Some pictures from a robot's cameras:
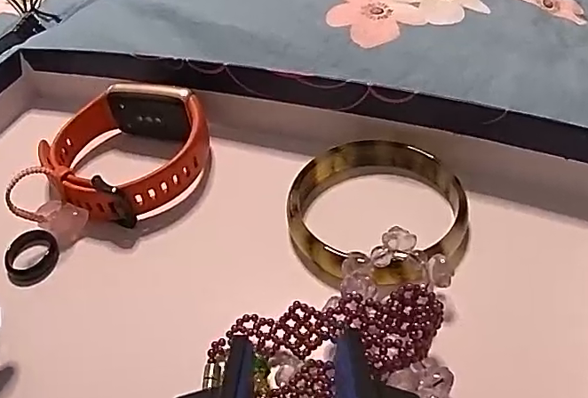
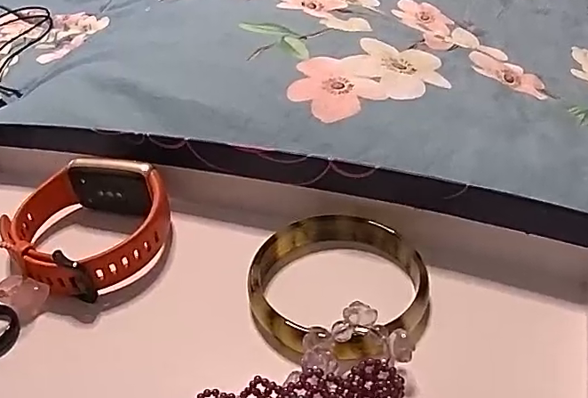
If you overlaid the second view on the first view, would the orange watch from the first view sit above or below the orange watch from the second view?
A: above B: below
A
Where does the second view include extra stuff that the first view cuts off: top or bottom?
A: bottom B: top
B
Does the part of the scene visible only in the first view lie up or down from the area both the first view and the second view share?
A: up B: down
B
